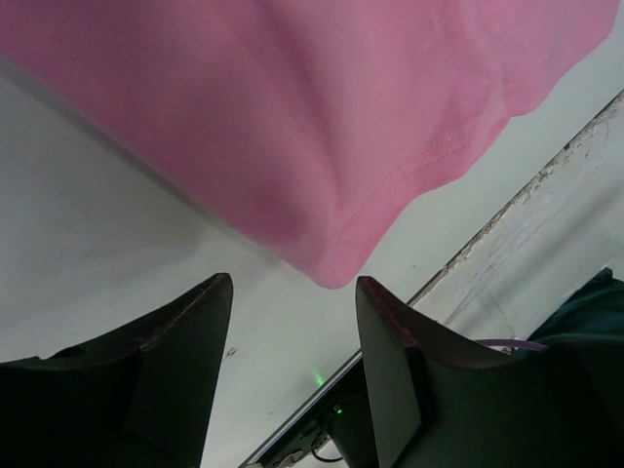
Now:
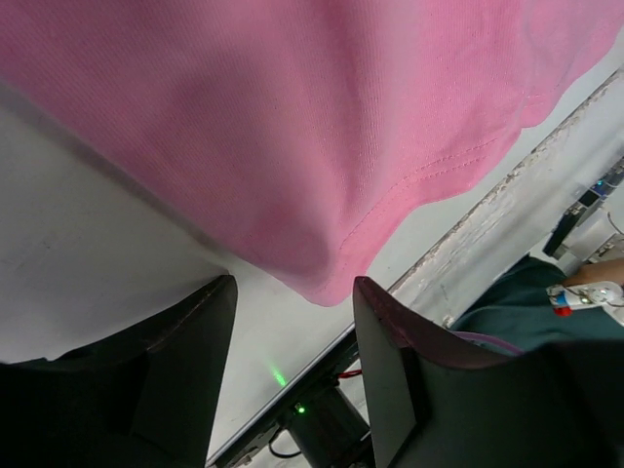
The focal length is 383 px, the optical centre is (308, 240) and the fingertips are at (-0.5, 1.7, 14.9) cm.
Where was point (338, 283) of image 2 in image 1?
[341, 266]
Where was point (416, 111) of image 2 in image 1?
[389, 104]
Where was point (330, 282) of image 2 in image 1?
[333, 266]
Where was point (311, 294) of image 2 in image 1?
[317, 276]
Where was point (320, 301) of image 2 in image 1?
[327, 284]
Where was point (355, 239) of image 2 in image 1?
[355, 226]
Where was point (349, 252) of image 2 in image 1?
[350, 237]
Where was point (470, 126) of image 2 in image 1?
[449, 115]
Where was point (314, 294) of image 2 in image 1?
[320, 275]
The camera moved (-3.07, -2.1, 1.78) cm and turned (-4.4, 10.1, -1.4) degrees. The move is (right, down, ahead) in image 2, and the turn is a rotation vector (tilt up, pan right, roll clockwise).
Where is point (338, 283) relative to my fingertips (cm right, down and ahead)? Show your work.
In image 1: (341, 266)
Lens distortion: small
Corrected for the turn = (341, 266) rotated by (4.4, -10.1, 1.4) degrees = (273, 236)
Shift in x = 273 - 338 = -65 px
Pixels from centre = 273 - 308 = -35 px
Depth = (focal length * move right - pixels from centre * move ahead) / shift = (383 * (-3.07) - (-35) * 1.78) / (-65) = (-1175.81 - (-62.3)) / (-65) = -1113.51 / (-65) = 17.1 cm
Right of the camera = (x - centre x) * depth / focal length = (338 - 308) * 17.1 / 383 = 1.3 cm
Down from the camera = (y - centre y) * depth / focal length = (283 - 240) * 17.1 / 383 = 1.9 cm
Offset = (right, down, depth) - fingertips = (1.3, 1.9, 17.1) - (-0.5, 1.7, 14.9) = (1.8, 0.2, 2.2) cm
Between the fingers? no
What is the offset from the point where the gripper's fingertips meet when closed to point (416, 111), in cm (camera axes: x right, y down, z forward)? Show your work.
In image 1: (389, 104)
Lens distortion: small
Corrected for the turn = (389, 104) rotated by (4.4, -10.1, 1.4) degrees = (325, 75)
Shift in x = 325 - 416 = -91 px
Pixels from centre = 325 - 308 = 17 px
Depth = (focal length * move right - pixels from centre * move ahead) / shift = (383 * (-3.07) - 17 * 1.78) / (-91) = (-1175.81 - 30.26) / (-91) = -1206.07 / (-91) = 13.3 cm
Right of the camera = (x - centre x) * depth / focal length = (416 - 308) * 13.3 / 383 = 3.8 cm
Down from the camera = (y - centre y) * depth / focal length = (111 - 240) * 13.3 / 383 = -4.5 cm
Offset = (right, down, depth) - fingertips = (3.8, -4.5, 13.3) - (-0.5, 1.7, 14.9) = (4.3, -6.2, -1.6) cm
Between the fingers? no
